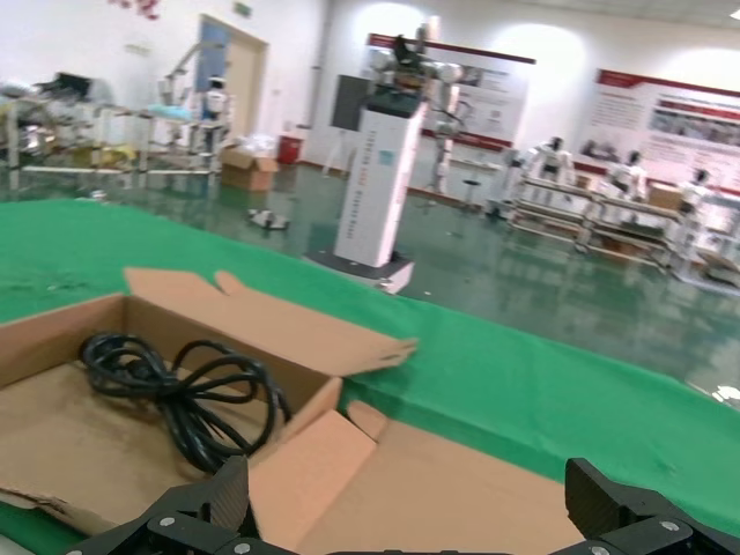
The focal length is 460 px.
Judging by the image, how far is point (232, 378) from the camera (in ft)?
1.121

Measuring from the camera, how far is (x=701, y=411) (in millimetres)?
584

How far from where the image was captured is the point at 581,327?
10.939 feet

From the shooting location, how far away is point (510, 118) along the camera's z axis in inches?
243.31

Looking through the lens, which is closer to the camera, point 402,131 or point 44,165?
point 402,131

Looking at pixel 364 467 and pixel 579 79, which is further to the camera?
pixel 579 79

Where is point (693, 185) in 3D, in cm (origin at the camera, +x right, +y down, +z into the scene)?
(402.2, -118.9, 562.1)

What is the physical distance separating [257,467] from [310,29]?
781.2 cm

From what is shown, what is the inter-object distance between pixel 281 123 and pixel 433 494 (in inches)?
289.13

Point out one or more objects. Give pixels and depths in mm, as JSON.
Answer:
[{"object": "lid panel", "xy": [463, 498], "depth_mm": 337}]

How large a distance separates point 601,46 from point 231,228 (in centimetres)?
523.2

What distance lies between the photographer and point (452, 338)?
0.640 m

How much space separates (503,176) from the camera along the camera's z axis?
6.360 meters

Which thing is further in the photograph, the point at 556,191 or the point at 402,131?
the point at 556,191

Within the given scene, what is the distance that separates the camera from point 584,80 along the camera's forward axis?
587.1 cm

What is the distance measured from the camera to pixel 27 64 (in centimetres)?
433.7

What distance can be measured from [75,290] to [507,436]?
52.0cm

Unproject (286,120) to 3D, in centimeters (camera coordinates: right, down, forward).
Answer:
(-135.6, -250.4, 709.6)
